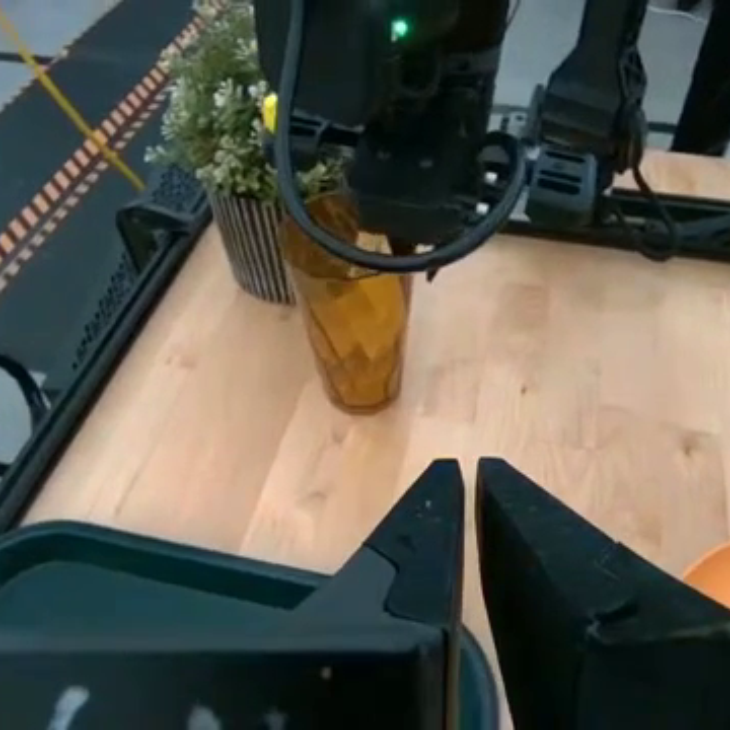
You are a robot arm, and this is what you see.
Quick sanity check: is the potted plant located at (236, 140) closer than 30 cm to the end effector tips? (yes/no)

no

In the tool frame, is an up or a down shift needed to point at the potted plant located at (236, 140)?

In gripper coordinates, pointing straight at the potted plant located at (236, 140) requires the gripper to move up.

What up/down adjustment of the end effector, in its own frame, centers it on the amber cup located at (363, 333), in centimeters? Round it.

The up/down offset of the amber cup located at (363, 333) from the tool axis, in the tool frame, is 7 cm down.

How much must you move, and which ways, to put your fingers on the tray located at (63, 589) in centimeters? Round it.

24 cm to the left, 22 cm down and 25 cm forward in the hand's frame.

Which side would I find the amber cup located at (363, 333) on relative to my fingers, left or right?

Looks like left.

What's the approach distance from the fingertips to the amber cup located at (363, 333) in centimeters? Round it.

Still 33 cm.

